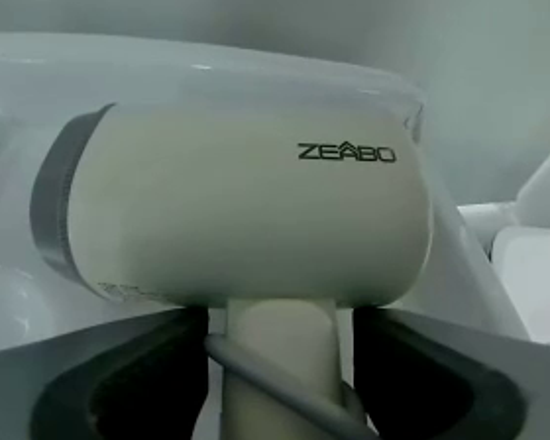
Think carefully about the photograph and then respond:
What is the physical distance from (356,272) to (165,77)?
140 millimetres

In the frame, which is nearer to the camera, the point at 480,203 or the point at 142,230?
the point at 142,230

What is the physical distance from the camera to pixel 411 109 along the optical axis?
7.54 inches

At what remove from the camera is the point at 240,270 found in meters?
0.076

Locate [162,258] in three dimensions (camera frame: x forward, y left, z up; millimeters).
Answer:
(74, 29, -10)

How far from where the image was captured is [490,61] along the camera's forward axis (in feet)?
1.189

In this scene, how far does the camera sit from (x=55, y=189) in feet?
0.239

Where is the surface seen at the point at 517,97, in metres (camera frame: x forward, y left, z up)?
(0.436, -0.465, 0.216)

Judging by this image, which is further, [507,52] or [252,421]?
[507,52]

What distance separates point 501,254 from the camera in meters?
0.381

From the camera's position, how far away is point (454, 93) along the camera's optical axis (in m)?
0.405

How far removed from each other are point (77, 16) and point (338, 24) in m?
0.293

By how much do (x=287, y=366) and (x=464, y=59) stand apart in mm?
479

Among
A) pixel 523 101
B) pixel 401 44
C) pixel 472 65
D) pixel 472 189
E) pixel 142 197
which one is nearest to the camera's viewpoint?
pixel 142 197

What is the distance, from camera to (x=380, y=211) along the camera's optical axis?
0.072 metres

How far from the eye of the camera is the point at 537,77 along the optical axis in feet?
1.321

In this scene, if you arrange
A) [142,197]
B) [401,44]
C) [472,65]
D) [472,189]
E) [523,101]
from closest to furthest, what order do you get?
[142,197], [401,44], [472,65], [523,101], [472,189]

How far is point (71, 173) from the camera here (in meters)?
0.072

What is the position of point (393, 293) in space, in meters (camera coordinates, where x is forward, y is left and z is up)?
(0.082, -0.034, -0.022)

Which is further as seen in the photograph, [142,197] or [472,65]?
[472,65]

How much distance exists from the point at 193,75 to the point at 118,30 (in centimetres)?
20.3

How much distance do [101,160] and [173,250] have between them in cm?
3.1
